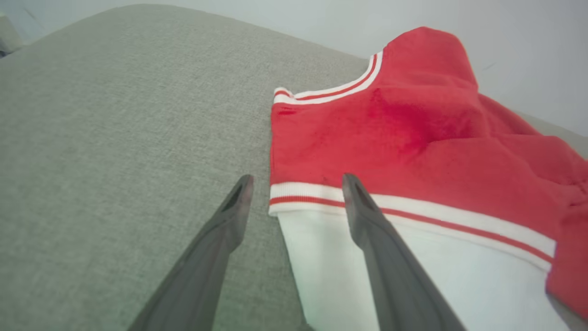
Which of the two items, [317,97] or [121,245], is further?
[317,97]

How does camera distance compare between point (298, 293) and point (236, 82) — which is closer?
point (298, 293)

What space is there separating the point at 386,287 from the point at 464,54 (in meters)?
0.262

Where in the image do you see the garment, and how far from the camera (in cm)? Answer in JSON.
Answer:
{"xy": [413, 152], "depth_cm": 15.6}

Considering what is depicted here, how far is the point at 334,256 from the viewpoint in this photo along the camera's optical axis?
0.364 ft

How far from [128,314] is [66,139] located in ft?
0.374

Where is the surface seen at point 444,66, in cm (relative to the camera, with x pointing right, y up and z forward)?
(14.9, 10.7, 21.2)

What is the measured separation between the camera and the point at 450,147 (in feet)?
0.484

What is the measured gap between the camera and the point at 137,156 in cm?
12.9

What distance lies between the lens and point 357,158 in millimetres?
146

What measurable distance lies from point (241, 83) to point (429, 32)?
215 mm

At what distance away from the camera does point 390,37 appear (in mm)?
393

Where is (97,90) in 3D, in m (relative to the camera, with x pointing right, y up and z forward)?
(-0.144, 0.062, 0.156)

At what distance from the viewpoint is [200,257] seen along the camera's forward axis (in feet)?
0.217

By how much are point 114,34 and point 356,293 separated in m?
0.312

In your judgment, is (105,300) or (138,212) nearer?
(105,300)

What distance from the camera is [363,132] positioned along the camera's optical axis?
0.156m

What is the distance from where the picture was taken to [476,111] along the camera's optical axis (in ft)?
0.468
